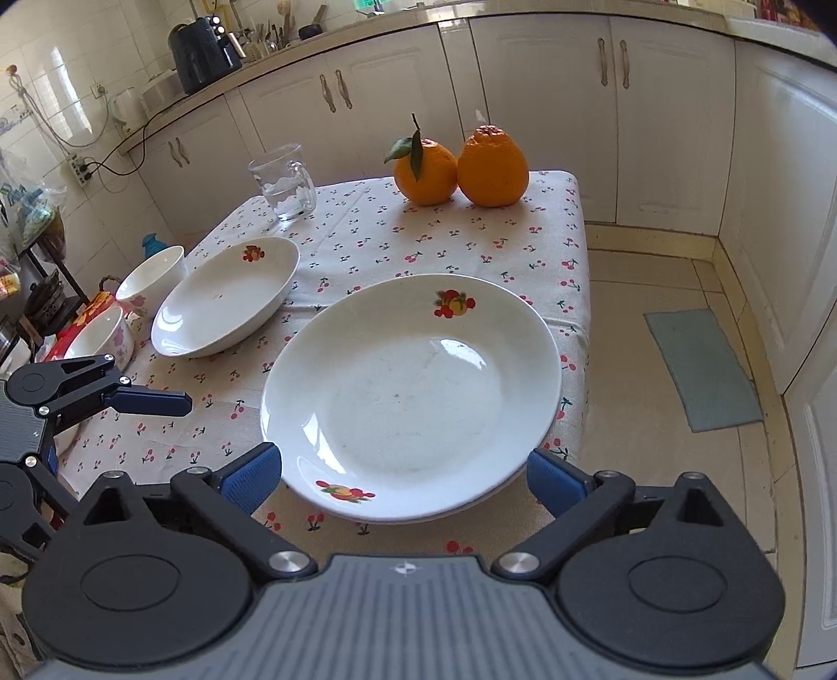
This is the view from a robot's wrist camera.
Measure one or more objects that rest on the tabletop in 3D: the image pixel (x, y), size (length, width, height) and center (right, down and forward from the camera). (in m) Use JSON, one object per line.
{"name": "white plate", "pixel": [416, 397], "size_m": [0.165, 0.156, 0.053], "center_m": [-0.006, 0.029, 0.225]}

